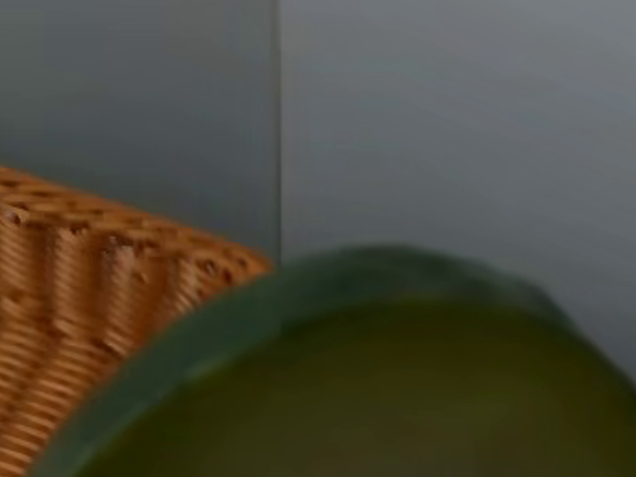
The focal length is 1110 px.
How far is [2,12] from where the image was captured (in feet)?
1.761

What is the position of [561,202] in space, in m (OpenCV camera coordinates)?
(0.112, -0.017, 0.520)

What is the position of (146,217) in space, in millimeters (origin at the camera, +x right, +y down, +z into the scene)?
(-64, -8, 412)

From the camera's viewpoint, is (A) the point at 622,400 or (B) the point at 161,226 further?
(B) the point at 161,226

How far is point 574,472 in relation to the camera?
9.0 cm

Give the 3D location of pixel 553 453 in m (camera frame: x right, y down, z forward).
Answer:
(0.019, 0.017, 0.089)

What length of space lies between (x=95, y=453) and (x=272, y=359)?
15mm

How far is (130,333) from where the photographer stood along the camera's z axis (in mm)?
435

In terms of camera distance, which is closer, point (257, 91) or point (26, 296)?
point (26, 296)

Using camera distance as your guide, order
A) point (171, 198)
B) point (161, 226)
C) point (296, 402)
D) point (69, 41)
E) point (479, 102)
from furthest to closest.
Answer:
point (171, 198)
point (69, 41)
point (479, 102)
point (161, 226)
point (296, 402)

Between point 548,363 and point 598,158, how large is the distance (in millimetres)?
419

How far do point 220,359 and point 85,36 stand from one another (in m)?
0.476

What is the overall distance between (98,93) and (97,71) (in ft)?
0.056

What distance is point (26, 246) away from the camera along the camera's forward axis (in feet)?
1.405

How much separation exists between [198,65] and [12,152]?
0.167 metres

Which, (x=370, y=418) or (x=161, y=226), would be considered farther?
(x=161, y=226)

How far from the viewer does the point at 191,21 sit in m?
0.500

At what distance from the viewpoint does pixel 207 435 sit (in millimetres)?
82

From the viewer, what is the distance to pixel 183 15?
49.9 centimetres

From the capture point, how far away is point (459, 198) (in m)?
0.541

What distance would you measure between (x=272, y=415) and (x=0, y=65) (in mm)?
525

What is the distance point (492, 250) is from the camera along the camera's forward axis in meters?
0.564

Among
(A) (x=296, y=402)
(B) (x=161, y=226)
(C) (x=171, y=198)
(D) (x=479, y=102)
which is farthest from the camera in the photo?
(C) (x=171, y=198)
